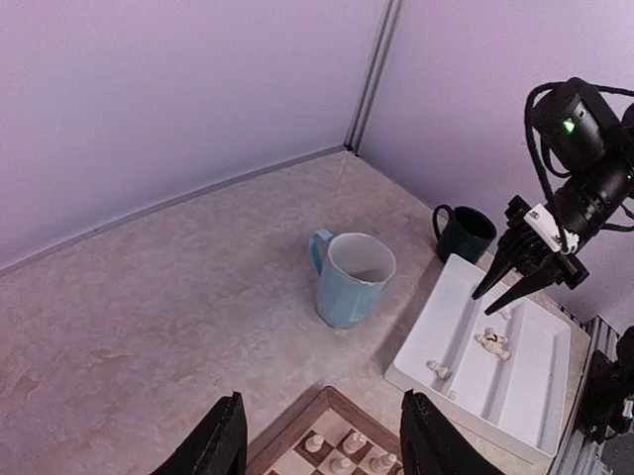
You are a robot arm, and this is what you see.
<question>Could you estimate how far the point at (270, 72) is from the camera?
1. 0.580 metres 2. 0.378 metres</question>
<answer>1</answer>
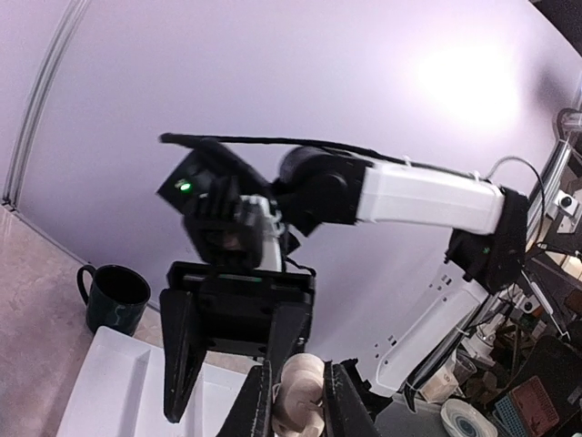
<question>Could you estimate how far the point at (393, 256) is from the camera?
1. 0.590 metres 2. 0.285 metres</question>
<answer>1</answer>
